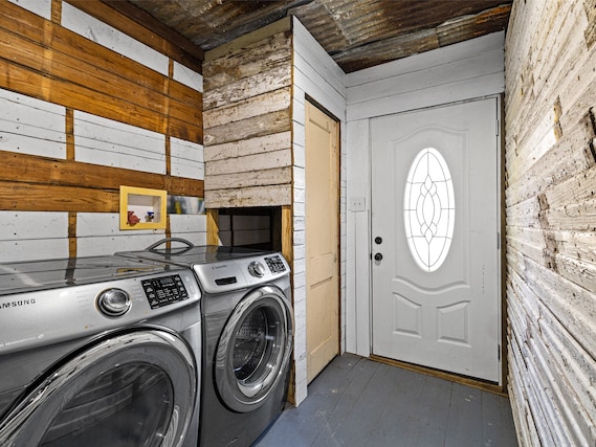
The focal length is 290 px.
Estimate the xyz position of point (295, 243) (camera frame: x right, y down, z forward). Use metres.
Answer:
(-0.01, 0.13, 1.83)

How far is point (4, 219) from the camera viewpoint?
1375mm

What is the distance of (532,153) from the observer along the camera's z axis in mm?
1185

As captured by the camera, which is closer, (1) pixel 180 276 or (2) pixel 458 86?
(1) pixel 180 276

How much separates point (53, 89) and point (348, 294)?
2328mm

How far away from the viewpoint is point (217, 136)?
2.14 m

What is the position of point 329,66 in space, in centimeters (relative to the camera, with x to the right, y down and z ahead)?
(25, -121, 223)

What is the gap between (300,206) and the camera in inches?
72.7

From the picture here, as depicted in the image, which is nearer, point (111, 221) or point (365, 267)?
point (111, 221)

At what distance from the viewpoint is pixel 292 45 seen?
1772mm

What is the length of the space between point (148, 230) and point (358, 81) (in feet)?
6.56

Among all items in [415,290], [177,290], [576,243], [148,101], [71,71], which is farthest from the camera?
[415,290]

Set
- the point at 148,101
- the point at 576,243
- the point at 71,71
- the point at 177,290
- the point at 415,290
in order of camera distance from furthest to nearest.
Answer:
the point at 415,290
the point at 148,101
the point at 71,71
the point at 177,290
the point at 576,243

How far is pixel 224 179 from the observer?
2.11 m

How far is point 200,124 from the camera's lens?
2211 mm

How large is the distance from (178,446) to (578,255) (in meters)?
1.45

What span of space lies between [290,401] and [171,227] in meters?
1.39

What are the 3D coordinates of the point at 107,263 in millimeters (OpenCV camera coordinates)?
(-854, 180, 1352)

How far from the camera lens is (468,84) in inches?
79.1

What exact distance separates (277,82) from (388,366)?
7.34 ft

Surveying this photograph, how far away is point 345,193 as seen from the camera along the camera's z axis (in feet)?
8.17

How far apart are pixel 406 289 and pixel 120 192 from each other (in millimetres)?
2100
